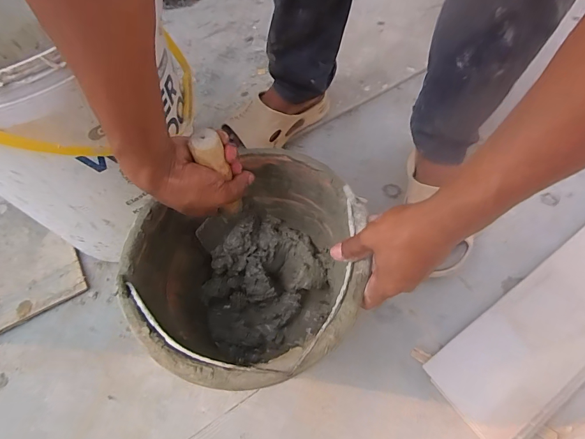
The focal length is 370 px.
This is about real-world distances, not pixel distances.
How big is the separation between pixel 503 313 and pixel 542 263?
10.3cm

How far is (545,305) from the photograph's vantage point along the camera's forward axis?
525 millimetres

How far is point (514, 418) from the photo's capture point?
1.499ft

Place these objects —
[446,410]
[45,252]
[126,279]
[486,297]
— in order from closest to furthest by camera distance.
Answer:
[126,279]
[446,410]
[486,297]
[45,252]

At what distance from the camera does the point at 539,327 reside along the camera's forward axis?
51.3 centimetres

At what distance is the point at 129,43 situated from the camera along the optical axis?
0.829 feet

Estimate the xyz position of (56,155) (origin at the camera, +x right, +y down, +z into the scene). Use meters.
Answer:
(-0.229, -0.062, 0.356)

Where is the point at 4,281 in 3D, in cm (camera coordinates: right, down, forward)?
(-45.2, 9.6, 57.6)

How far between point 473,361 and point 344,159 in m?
0.394

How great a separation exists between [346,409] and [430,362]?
0.128 metres

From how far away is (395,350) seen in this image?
510 millimetres

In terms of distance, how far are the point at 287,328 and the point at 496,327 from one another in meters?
0.290

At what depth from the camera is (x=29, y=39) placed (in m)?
0.517

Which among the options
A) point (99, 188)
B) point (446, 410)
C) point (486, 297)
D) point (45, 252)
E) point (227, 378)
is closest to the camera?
point (227, 378)

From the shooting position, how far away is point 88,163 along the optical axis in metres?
0.385

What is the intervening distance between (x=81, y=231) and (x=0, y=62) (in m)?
0.253

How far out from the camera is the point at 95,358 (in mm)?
528

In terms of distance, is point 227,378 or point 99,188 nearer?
point 227,378

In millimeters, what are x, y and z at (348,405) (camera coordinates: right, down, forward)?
(74, 247, 487)

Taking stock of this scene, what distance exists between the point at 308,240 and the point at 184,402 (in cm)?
27.6

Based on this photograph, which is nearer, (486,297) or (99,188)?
(99,188)

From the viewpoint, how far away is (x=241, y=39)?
34.55 inches

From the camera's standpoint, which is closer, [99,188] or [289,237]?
[99,188]
